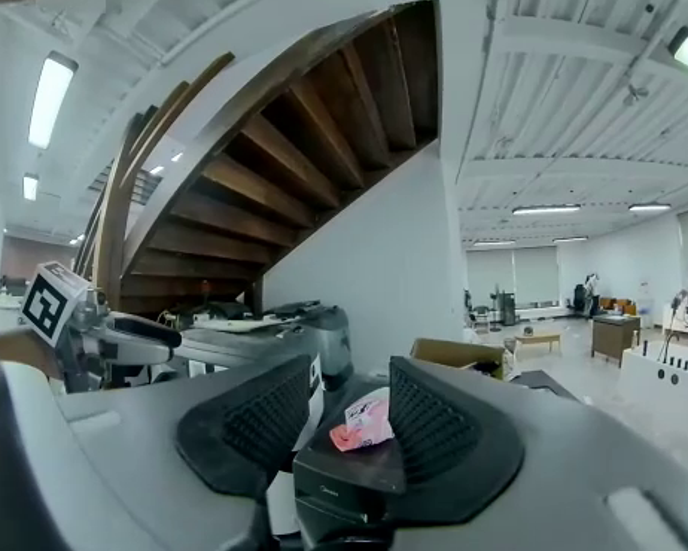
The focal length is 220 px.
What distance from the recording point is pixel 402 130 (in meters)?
1.407

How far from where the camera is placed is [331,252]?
1.940 meters

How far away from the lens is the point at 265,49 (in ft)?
2.367

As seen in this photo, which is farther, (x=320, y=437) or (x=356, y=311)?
(x=356, y=311)

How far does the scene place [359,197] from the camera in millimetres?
1843

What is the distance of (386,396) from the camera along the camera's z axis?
64.2 centimetres

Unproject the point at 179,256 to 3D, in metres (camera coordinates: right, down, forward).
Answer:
(-1.173, -0.107, 1.402)

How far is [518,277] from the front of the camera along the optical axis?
422.6cm

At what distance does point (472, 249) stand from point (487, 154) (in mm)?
3018

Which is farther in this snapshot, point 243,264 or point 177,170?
point 243,264

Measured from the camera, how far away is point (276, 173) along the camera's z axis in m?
1.216

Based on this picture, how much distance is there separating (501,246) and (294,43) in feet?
17.241

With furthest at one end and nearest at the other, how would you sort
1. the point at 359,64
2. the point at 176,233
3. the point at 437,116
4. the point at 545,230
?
1. the point at 545,230
2. the point at 437,116
3. the point at 176,233
4. the point at 359,64

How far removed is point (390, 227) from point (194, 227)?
1453 mm

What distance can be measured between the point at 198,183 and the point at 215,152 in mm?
317

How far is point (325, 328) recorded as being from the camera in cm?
142.2

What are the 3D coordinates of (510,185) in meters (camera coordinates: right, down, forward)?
(2.334, -1.213, 2.538)

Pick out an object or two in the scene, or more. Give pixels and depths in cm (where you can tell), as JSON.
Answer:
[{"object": "bag", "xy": [358, 428], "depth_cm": 51.4}, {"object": "dark wooden staircase", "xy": [320, 130], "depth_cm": 103.5}, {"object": "machine", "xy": [338, 472]}]
